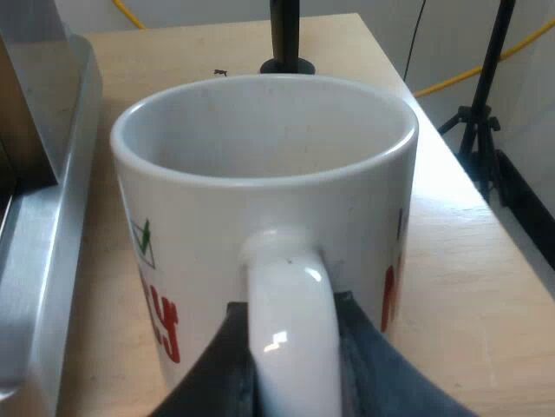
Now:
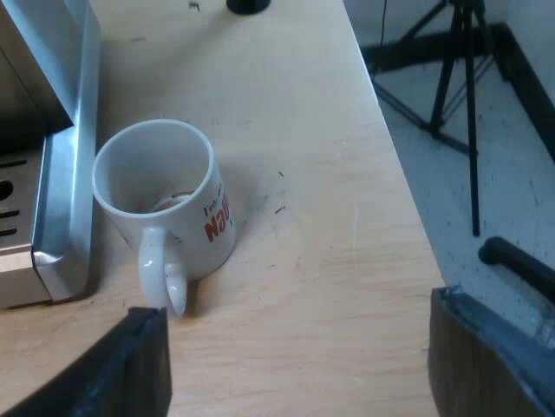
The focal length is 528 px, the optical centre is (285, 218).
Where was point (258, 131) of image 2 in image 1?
hidden
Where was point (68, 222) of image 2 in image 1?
[30, 330]
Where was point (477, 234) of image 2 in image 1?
hidden
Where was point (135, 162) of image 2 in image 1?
hidden
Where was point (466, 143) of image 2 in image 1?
hidden
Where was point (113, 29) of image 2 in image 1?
[118, 90]
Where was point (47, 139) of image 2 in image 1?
[14, 198]
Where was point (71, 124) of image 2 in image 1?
[53, 182]
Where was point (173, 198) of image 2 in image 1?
hidden
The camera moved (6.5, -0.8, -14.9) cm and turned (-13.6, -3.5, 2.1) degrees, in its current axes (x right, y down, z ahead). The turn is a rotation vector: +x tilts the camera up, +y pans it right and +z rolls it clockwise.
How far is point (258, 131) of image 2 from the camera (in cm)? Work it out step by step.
Same point in image 1: hidden, so can't triangulate
Depth by eye ~ 48.8 cm
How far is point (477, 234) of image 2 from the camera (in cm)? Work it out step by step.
Same point in image 1: hidden, so can't triangulate
Depth by eye ~ 136.2 cm
